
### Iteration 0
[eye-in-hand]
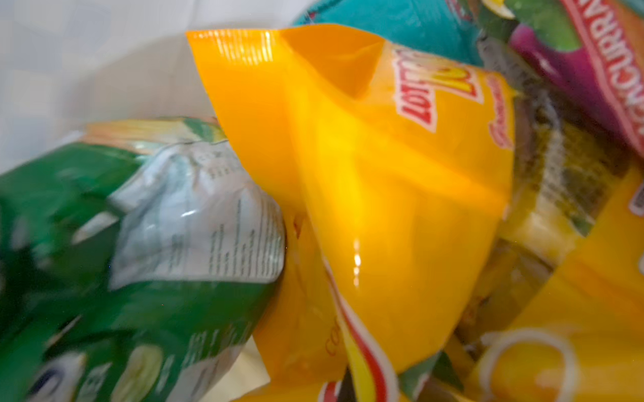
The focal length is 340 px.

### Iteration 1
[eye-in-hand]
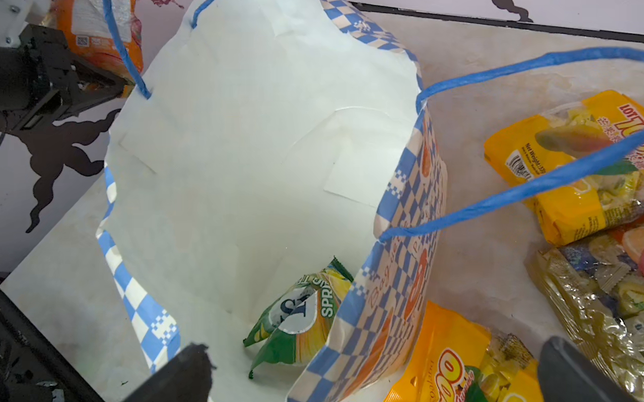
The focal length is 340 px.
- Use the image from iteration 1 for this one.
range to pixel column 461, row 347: 283 mm.
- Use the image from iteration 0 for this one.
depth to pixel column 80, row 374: 101 mm.
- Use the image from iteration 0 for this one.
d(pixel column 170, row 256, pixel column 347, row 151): 74 mm.
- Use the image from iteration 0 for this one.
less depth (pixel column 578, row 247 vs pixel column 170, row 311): Pixel column 578, row 247.
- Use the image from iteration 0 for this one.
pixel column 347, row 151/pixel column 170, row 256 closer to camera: Pixel column 347, row 151.
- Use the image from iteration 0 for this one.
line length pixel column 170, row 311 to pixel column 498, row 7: 120 mm.
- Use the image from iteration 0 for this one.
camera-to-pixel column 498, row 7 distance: 69 mm.
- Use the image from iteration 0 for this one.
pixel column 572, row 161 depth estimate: 69 mm.
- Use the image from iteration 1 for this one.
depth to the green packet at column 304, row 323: 305 mm.
